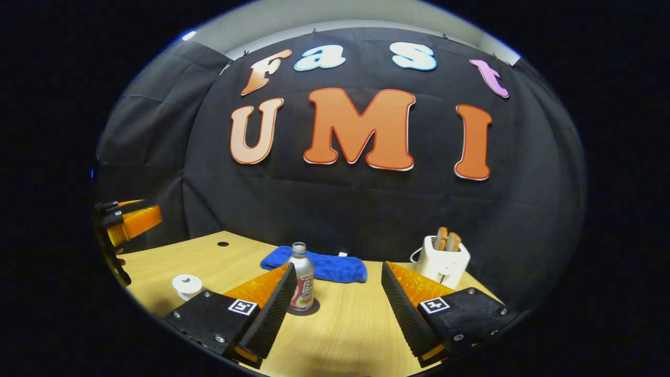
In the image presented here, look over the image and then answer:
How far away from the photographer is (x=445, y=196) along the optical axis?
1.562ft

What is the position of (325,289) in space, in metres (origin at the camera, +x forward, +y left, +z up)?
(0.412, 0.030, -0.317)

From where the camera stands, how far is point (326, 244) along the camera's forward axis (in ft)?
2.002

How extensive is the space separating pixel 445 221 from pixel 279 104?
0.811m

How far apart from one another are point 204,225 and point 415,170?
1.111 m

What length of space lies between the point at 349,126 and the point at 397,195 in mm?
299

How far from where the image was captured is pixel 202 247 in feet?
1.738

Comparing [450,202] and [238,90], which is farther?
[238,90]

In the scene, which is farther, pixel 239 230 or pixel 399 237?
pixel 239 230

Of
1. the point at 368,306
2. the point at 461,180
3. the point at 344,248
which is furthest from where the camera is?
the point at 344,248

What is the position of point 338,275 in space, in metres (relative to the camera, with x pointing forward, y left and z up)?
(0.468, -0.008, -0.293)

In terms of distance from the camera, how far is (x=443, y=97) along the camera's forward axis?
40.7 cm

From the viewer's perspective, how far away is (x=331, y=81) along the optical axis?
0.514m

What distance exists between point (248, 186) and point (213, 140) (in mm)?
412

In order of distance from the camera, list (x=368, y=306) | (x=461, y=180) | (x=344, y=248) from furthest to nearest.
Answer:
1. (x=344, y=248)
2. (x=461, y=180)
3. (x=368, y=306)

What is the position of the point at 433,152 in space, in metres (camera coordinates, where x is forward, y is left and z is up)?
(0.465, -0.314, 0.147)

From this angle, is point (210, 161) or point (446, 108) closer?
point (446, 108)

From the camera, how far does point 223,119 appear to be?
678mm

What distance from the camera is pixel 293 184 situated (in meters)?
0.606

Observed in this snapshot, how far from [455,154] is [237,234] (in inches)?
40.24

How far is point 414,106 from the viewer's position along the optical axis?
17.71 inches

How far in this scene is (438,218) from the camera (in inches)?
19.35

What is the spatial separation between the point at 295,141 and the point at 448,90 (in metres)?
0.624
